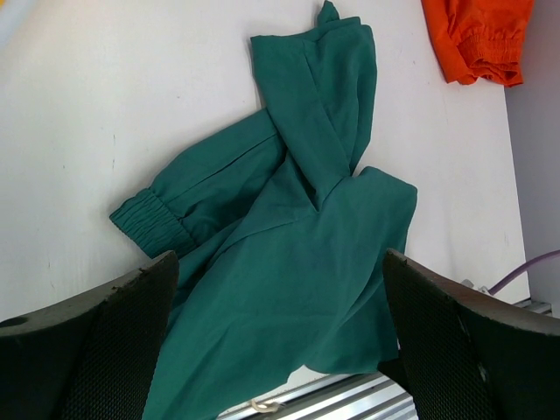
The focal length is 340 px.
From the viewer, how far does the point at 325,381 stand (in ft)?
1.542

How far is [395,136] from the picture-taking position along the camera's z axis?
22.30 inches

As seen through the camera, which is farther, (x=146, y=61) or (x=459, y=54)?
(x=459, y=54)

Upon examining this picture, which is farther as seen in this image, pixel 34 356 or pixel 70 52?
pixel 70 52

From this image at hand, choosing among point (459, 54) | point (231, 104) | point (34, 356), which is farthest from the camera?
point (459, 54)

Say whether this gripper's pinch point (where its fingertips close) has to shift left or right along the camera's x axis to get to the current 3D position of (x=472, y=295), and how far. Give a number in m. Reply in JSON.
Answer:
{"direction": "right", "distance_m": 0.054}

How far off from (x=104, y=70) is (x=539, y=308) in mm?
936

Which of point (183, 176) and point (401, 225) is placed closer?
point (183, 176)

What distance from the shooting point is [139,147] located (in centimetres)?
37.0

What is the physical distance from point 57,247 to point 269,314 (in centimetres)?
22.0

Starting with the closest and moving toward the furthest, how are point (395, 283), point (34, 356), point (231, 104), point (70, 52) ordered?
point (34, 356)
point (395, 283)
point (70, 52)
point (231, 104)

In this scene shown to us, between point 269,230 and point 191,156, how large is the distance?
123mm

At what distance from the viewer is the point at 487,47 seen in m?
0.649

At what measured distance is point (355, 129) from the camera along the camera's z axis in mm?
467

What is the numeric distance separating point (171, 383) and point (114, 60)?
0.332 metres

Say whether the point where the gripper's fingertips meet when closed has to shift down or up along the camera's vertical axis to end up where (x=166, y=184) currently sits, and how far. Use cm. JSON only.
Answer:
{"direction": "up", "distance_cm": 4.6}

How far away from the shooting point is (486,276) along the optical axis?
662 mm

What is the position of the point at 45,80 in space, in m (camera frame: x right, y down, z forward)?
(-0.229, -0.127, 0.333)

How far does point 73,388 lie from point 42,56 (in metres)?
0.371

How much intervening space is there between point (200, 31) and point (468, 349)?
442 millimetres

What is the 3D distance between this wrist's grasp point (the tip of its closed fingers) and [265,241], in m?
0.206

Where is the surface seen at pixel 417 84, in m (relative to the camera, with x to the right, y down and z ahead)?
(0.245, -0.225, 0.607)

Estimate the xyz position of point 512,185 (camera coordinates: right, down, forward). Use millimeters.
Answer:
(504, -55, 733)

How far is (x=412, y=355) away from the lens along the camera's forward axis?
113 mm

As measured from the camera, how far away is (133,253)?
359mm

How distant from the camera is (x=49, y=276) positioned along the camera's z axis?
0.322 meters

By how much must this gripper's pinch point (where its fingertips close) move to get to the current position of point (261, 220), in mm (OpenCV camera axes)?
(-18, -7, 217)
